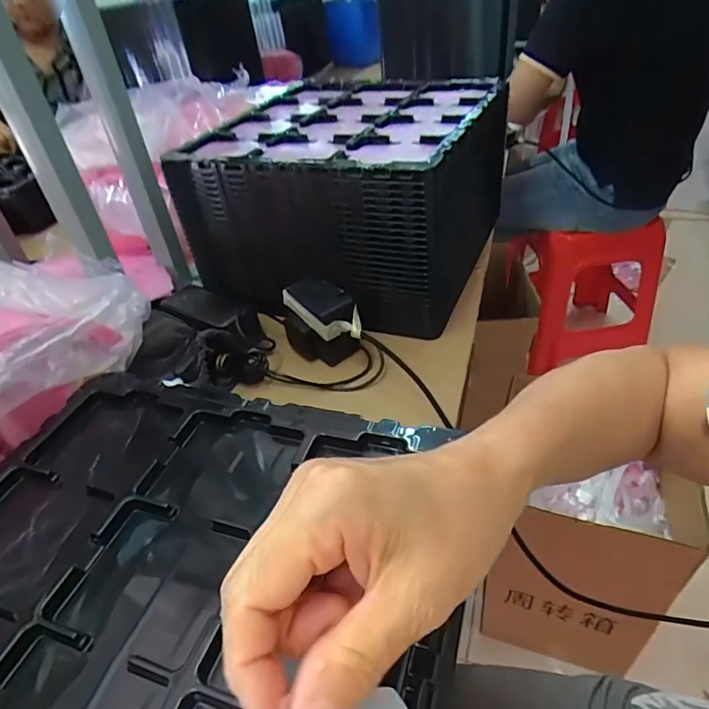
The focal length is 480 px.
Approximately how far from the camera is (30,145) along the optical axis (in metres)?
0.492

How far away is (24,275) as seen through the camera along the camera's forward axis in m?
0.571

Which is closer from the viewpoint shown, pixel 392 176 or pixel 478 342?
pixel 392 176

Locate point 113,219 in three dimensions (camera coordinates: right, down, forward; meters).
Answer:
(-0.390, -0.219, 0.783)

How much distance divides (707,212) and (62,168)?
2.235 meters

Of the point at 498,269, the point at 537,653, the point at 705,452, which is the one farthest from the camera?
the point at 498,269

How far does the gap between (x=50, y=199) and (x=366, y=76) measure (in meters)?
1.553

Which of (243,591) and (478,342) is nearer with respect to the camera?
(243,591)

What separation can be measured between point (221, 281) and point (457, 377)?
320mm

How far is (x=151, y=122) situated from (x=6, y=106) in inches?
10.46

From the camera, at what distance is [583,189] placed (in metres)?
1.074

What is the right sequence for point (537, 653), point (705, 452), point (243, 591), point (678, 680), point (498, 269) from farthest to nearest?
point (498, 269) → point (537, 653) → point (678, 680) → point (705, 452) → point (243, 591)

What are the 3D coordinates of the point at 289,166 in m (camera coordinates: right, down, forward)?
(-0.067, -0.194, 0.497)

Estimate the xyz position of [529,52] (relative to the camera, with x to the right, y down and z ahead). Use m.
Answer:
(0.352, -0.609, 0.973)

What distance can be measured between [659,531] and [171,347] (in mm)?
745

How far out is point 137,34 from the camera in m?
1.268

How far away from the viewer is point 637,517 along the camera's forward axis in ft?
2.421

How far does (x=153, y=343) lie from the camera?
0.527 metres

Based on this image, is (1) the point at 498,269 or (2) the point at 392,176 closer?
(2) the point at 392,176

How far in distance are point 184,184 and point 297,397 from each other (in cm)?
28.9

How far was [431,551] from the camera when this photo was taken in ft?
0.551

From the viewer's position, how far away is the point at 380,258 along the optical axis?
0.531 meters

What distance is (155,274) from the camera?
0.714 m
